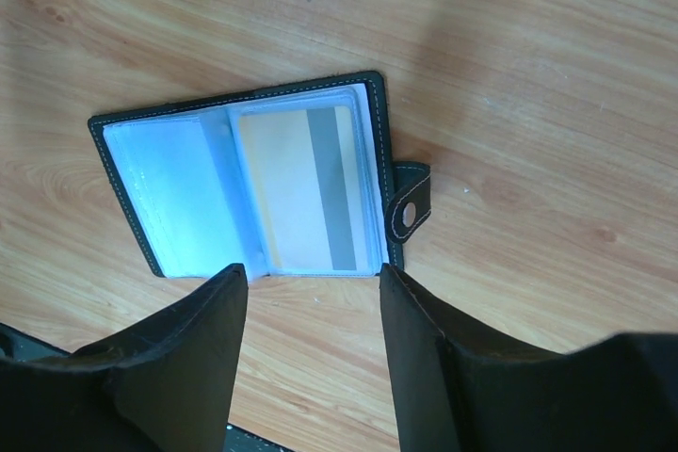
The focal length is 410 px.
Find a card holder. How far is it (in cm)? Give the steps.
Location: (259, 183)
Edge pixels: (249, 91), (280, 274)
Size in the image = √((280 − 249)² + (274 − 91)²) = 186 px
Physical size ≈ 9.8 cm
Depth = focal length × physical size ÷ size in the image = 410 × 9.8 ÷ 186 = 21.6 cm
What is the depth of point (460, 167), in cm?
18.0
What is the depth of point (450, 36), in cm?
15.7
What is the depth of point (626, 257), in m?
0.180
